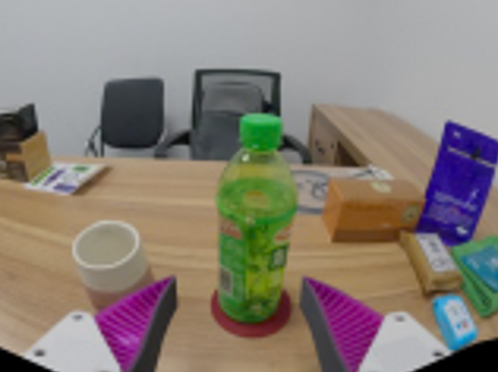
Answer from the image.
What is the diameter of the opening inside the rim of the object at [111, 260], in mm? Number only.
68
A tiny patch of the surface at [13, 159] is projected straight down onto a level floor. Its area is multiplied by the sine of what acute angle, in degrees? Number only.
1
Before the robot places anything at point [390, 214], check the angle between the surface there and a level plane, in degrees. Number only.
87
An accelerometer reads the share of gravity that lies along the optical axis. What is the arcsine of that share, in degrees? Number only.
29
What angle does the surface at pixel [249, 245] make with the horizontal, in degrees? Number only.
90
